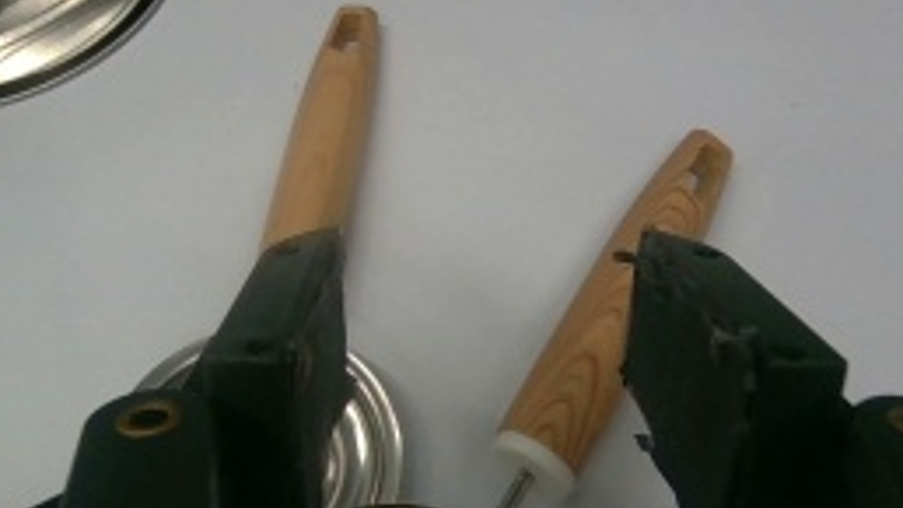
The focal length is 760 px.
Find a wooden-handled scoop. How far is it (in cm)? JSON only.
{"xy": [316, 173], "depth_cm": 22.3}
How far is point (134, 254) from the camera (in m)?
0.235
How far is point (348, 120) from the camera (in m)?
0.239
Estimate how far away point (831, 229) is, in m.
0.221
